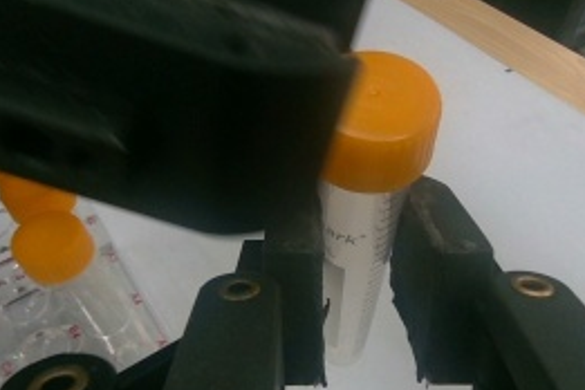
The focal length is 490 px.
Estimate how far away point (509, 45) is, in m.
0.467
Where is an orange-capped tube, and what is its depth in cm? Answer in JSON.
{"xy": [384, 140], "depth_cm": 6.3}
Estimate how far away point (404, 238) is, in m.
0.089
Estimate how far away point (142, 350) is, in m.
0.248
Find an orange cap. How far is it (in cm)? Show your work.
Location: (54, 245)
Edges: (37, 216), (68, 278)
Size in the image = √((68 − 37)² + (278 − 216)²) = 69 px
Physical size ≈ 2.1 cm
Depth = focal length × physical size ÷ size in the image = 490 × 2.1 ÷ 69 = 14.9 cm
